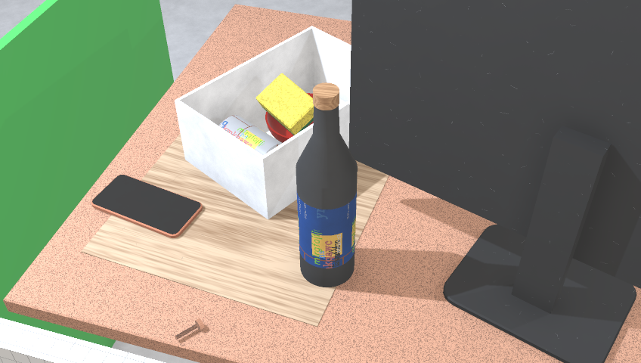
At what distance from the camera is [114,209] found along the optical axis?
109.1cm

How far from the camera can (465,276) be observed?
3.239 feet

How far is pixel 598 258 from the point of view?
87.4 centimetres

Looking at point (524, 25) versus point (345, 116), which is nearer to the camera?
point (524, 25)

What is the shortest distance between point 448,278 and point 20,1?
2607 mm

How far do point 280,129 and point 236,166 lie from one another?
0.17 meters

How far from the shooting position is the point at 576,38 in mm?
729

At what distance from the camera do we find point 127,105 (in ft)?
5.20

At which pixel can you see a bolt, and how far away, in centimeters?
(193, 327), 93.0 centimeters

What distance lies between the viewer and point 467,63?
0.82 metres

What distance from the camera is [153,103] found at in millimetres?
1704

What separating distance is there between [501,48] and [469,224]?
0.35 meters

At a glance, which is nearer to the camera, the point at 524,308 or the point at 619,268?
the point at 619,268

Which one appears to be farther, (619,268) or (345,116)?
(345,116)

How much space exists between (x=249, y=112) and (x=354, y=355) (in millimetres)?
501

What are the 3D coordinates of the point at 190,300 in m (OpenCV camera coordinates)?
(-0.176, 0.161, 0.974)

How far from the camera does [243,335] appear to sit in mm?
932

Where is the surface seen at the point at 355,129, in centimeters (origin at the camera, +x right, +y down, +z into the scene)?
(4.9, -7.2, 100.1)

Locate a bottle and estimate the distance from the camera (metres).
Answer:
(326, 196), 0.869 metres
